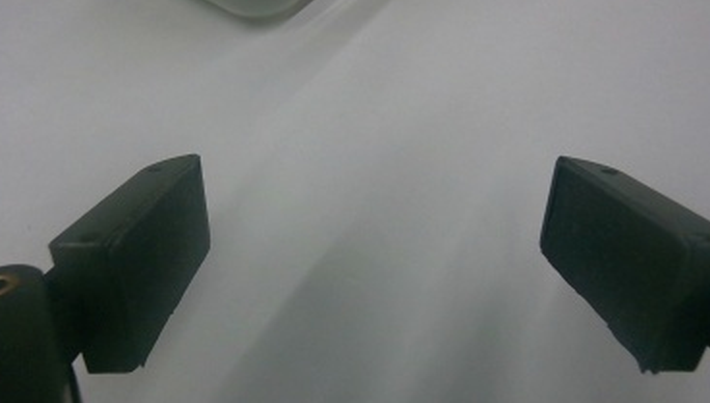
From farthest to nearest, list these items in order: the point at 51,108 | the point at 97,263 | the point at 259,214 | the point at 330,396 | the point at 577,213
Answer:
the point at 51,108, the point at 259,214, the point at 330,396, the point at 577,213, the point at 97,263

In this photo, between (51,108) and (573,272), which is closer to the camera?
(573,272)

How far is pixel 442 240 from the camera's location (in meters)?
0.129

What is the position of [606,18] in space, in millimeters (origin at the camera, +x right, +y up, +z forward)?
(105, 77, 173)

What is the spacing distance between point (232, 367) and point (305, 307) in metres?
0.025

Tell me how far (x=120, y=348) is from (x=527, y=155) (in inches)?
5.05

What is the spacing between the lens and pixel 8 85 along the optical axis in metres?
0.179

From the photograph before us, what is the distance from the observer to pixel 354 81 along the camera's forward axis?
0.540 ft

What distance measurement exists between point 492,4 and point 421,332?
146mm

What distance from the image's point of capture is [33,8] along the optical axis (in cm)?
20.7

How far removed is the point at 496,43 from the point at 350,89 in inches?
2.51

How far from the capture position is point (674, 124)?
0.145 metres

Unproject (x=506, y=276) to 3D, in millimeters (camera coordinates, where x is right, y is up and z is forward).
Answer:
(44, -22, 122)

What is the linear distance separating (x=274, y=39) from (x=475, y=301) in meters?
0.136

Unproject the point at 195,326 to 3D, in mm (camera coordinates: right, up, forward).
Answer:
(-46, -36, 120)

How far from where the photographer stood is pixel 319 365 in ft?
0.371

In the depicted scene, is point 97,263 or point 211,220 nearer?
point 97,263

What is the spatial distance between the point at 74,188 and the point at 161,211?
94 mm

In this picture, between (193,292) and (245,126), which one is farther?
(245,126)

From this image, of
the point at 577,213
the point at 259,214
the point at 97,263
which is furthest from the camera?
the point at 259,214

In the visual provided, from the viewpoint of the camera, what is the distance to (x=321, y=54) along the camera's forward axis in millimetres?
173

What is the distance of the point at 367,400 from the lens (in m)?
0.108

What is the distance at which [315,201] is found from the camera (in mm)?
139
